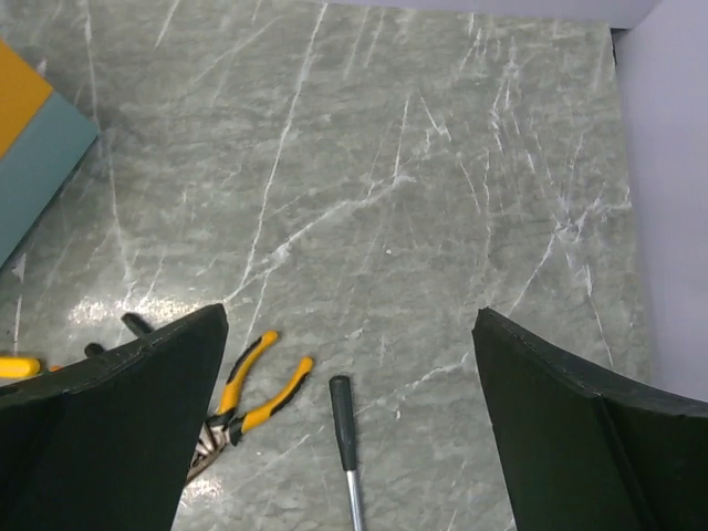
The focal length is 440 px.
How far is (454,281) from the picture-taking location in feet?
1.397

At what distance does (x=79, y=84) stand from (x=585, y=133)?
20.51 inches

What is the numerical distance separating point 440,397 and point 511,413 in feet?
1.017

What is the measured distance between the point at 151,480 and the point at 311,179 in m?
0.353

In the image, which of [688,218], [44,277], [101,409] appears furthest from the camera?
[688,218]

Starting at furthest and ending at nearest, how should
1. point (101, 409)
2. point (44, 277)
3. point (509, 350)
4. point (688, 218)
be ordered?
point (688, 218), point (44, 277), point (509, 350), point (101, 409)

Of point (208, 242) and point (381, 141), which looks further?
point (381, 141)

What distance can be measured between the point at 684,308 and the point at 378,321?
30.5cm

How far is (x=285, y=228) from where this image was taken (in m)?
0.416

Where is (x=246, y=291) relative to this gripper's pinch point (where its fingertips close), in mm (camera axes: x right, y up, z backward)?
(-103, -8, -254)

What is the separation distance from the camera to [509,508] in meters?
0.397

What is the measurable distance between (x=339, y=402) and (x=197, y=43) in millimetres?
379

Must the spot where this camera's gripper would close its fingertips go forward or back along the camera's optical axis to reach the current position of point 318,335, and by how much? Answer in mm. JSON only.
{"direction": "forward", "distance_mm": 254}

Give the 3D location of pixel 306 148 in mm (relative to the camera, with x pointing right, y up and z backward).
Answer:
(-55, 114, -431)

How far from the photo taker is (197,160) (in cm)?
41.8

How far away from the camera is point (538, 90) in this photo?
470 mm

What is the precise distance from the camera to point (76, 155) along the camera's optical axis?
15.47 inches

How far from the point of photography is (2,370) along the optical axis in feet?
1.169

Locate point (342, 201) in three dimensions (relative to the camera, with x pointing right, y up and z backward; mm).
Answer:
(-20, 60, -426)

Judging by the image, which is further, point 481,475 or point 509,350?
point 481,475

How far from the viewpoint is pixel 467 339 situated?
41.8 centimetres

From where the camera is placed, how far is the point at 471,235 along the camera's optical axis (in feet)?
1.428

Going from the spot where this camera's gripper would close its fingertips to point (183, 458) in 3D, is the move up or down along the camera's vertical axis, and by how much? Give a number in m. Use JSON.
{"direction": "down", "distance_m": 0.034}

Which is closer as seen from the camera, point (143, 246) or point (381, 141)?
point (143, 246)

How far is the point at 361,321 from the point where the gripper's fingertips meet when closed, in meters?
0.263

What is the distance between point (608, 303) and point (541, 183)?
0.141 m

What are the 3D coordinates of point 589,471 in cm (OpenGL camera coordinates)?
(3.8, -3.5, -7.3)
